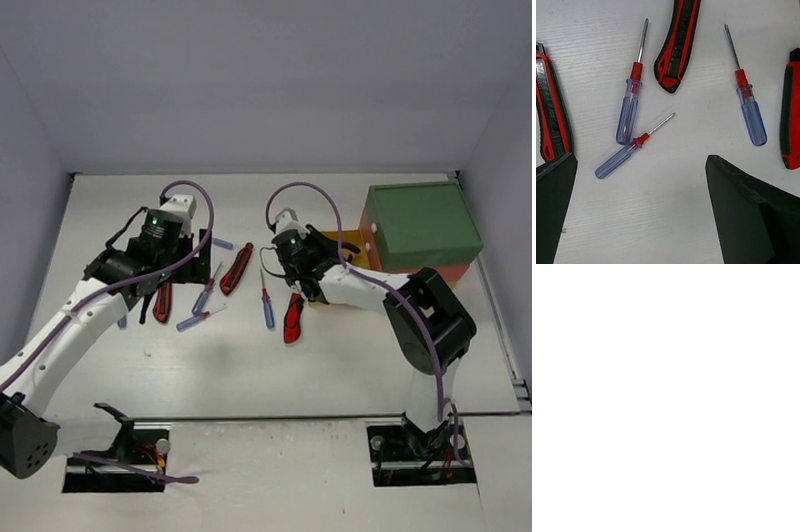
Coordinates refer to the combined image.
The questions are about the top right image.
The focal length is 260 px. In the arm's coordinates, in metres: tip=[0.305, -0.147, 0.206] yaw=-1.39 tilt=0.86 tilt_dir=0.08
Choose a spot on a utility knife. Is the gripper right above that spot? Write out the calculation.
Utility knife: pixel (794, 116)
Spot straight below the gripper: (628, 140)
Error right in the picture ≈ 0.215 m
Error up in the picture ≈ 0.031 m
Picture right, in the arm's axes = (cos(yaw), sin(yaw)) = (cos(-1.39), sin(-1.39)) = (0.180, -0.984)
Picture up, in the arm's axes = (-sin(yaw), cos(yaw)) = (0.984, 0.180)
Move = error right × picture right + error up × picture up = 0.215 × (0.180, -0.984) + 0.031 × (0.984, 0.180) = (0.069, -0.206) m
New position = tip + move = (0.305, -0.147) + (0.069, -0.206) = (0.374, -0.353) m
Length of the move = √(0.069² + (-0.206)²) = 0.217 m
Lined up (within 0.02 m)? 0.217 ≥ 0.02, so no
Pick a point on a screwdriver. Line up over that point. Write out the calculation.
Screwdriver: pixel (746, 95)
Spot straight below the gripper: (628, 140)
Error right in the picture ≈ 0.150 m
Error up in the picture ≈ 0.056 m
Picture right, in the arm's axes = (cos(yaw), sin(yaw)) = (cos(-1.39), sin(-1.39)) = (0.180, -0.984)
Picture up, in the arm's axes = (-sin(yaw), cos(yaw)) = (0.984, 0.180)
Move = error right × picture right + error up × picture up = 0.150 × (0.180, -0.984) + 0.056 × (0.984, 0.180) = (0.082, -0.138) m
New position = tip + move = (0.305, -0.147) + (0.082, -0.138) = (0.387, -0.285) m
Length of the move = √(0.082² + (-0.138)²) = 0.161 m
Lined up before moving (within 0.02 m)? 0.161 ≥ 0.02, so no
